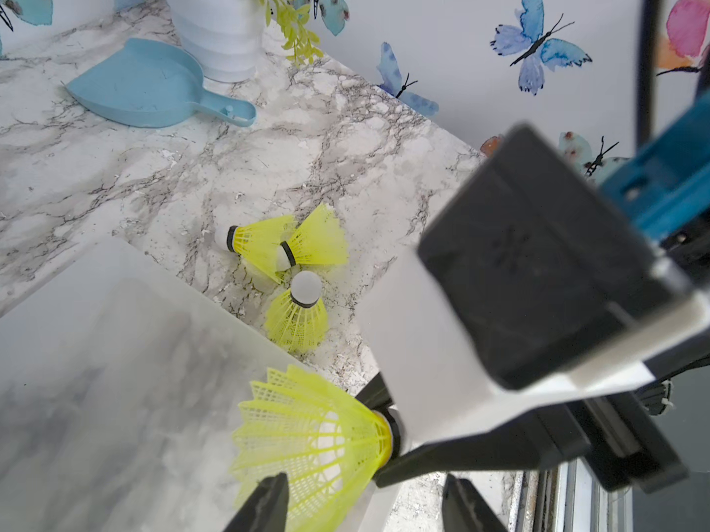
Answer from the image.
Estimate the left/right move needed to align the gripper with the storage box at pixel (39, 385).
A. right by 0.25 m
B. left by 0.25 m
B
How far forward of the tool tip is the storage box at pixel (39, 385), along the tool axis?
A. 0.14 m
B. 0.07 m
C. 0.03 m
A
